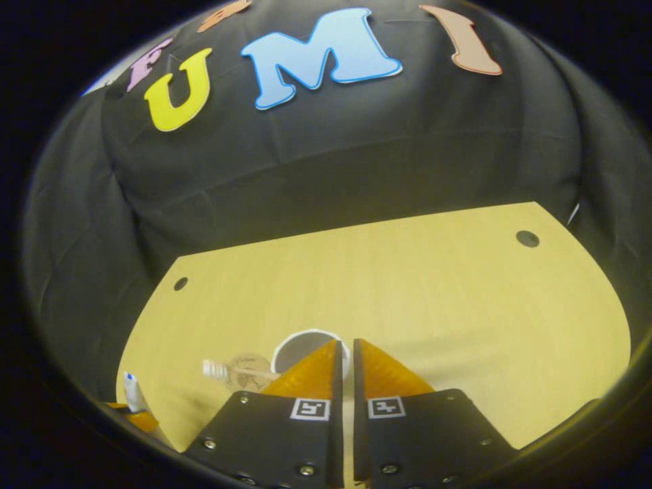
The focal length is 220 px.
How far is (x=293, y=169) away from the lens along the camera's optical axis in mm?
503

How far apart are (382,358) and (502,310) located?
23.5 cm

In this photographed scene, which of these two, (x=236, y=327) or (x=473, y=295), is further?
(x=236, y=327)

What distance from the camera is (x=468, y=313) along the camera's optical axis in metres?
0.236

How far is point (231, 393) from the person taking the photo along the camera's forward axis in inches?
8.92

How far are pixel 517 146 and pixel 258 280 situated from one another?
0.726 metres

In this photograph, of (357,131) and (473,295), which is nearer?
(473,295)

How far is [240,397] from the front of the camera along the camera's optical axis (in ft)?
0.218

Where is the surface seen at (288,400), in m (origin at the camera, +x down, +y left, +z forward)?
(0.074, 0.018, 0.069)

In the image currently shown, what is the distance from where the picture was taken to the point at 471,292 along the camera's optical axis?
261mm

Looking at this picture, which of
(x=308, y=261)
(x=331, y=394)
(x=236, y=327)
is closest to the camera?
(x=331, y=394)

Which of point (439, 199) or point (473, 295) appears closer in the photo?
point (473, 295)

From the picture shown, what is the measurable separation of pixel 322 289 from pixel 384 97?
449 mm

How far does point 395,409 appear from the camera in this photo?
0.058 m

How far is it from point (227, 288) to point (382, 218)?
16.27 inches

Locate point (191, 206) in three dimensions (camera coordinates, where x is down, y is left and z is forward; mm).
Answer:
(-152, 471, 643)

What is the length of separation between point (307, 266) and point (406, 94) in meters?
0.457

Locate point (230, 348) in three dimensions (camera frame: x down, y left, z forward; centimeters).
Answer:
(19.2, 16.4, 30.0)

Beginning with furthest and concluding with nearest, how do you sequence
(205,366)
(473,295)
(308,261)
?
(308,261)
(473,295)
(205,366)

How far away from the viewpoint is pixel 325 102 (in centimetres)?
37.8

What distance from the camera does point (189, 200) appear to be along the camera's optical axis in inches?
24.81

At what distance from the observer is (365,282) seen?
348 millimetres
